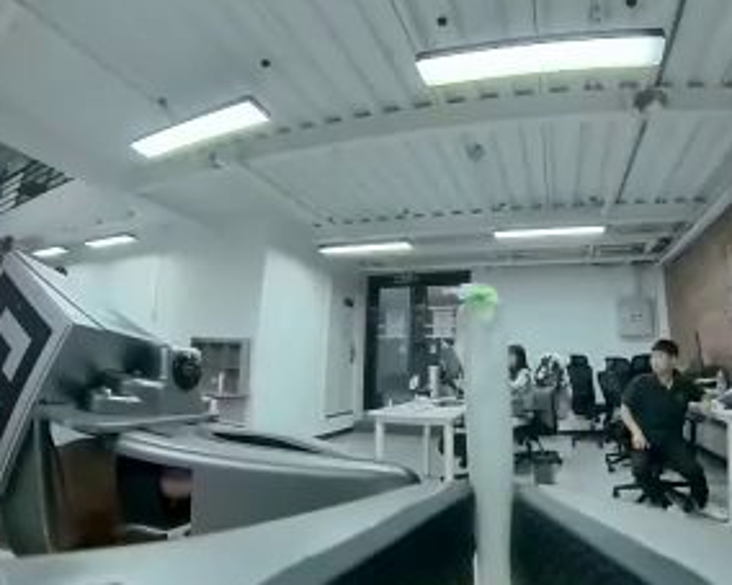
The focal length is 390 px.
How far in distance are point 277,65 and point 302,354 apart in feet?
10.815

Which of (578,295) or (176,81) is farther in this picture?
(578,295)

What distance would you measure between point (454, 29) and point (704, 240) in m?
3.130

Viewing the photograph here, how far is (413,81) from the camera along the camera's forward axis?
2.208 m

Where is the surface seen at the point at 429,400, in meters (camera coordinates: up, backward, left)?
(-0.899, -3.158, -0.491)

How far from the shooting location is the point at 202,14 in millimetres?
1845

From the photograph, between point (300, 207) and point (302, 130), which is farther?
point (300, 207)

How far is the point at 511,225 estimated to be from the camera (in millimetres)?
3688

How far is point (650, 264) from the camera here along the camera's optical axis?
362.1cm

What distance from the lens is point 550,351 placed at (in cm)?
397.8

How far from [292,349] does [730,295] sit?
451.3cm

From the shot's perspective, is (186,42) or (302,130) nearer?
(186,42)

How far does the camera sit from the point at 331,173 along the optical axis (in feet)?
11.354

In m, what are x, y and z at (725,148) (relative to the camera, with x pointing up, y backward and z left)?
(1.186, -2.077, -2.738)

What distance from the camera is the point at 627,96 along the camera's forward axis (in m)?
1.828

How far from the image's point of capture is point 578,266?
3948 millimetres

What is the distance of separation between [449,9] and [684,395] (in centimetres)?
258.6
